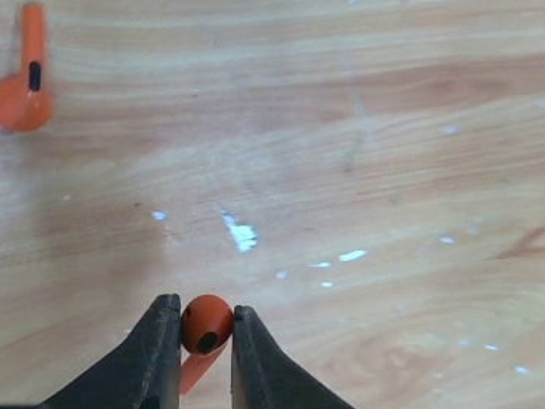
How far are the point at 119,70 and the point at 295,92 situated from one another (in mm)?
55

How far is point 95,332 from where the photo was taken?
17.9 cm

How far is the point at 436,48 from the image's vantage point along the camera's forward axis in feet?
0.652

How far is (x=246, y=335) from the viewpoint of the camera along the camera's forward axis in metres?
0.115

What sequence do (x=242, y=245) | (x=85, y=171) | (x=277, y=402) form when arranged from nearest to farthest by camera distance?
(x=277, y=402) → (x=85, y=171) → (x=242, y=245)

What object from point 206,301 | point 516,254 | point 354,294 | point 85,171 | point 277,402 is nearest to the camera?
point 277,402

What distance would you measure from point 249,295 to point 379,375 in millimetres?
66

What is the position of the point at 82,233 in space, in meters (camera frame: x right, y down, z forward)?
(-0.058, 0.009, 0.171)

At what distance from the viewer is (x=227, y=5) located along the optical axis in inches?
6.74

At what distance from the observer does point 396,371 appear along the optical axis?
225 mm

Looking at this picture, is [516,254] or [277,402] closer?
[277,402]

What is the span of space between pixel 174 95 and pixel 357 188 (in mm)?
70

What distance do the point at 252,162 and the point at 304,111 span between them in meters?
0.023

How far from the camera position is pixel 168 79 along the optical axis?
17.0 centimetres

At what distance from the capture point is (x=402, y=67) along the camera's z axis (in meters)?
0.196

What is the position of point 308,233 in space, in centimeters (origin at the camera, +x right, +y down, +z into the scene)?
(1.2, 1.0, 19.8)

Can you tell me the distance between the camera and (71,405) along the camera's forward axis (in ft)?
0.250

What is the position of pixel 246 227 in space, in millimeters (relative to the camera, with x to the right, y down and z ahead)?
(-9, 8, 190)

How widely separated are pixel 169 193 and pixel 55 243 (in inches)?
1.49

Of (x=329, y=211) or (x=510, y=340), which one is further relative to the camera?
(x=510, y=340)

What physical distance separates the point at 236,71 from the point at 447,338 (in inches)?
5.23

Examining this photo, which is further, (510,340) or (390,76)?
(510,340)

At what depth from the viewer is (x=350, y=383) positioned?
21.9 cm
